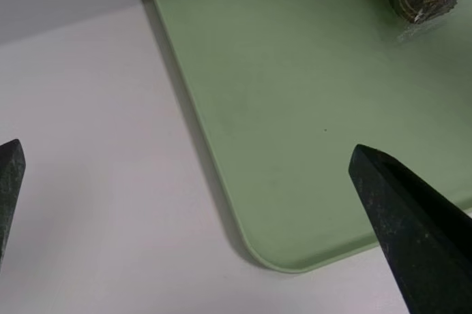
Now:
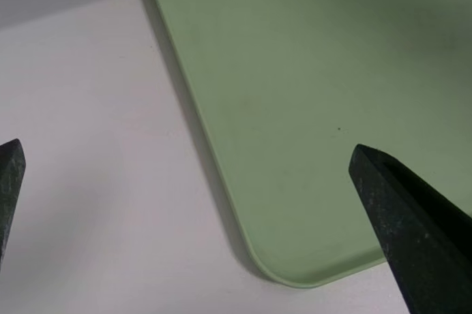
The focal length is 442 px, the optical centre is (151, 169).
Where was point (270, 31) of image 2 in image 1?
[263, 41]
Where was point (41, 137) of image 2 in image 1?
[55, 137]
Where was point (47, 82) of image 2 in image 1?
[60, 88]
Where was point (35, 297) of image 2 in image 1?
[50, 282]
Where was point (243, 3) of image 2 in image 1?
[238, 16]
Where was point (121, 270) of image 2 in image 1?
[128, 258]
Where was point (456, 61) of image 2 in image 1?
[433, 69]
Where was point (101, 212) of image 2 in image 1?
[110, 206]
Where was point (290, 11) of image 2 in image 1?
[281, 23]
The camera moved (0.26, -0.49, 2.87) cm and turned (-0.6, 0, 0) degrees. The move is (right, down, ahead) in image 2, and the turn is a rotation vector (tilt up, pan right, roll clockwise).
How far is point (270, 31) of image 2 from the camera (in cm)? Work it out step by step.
Same point in image 1: (263, 41)
Lens distortion: small
Without the rotation = (263, 41) rotated by (0.6, 0, 0) degrees = (263, 36)
Shift in x = 263 − 270 = -7 px, too small to triangulate
Depth by eye ≈ 30.1 cm
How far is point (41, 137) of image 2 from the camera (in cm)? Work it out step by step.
Same point in image 1: (55, 137)
Lens distortion: small
Without the rotation = (55, 137) rotated by (0.6, 0, 0) degrees = (55, 132)
Shift in x = 55 − 41 = 14 px
Pixels from centre = 55 − 151 = -96 px
Depth = (focal length × move right − pixels from centre × move ahead) / shift = (442 × 0.26 − (-96) × 2.87) / 14 = (114.92 − (-275.52)) / 14 = 390.44 / 14 = 27.9 cm
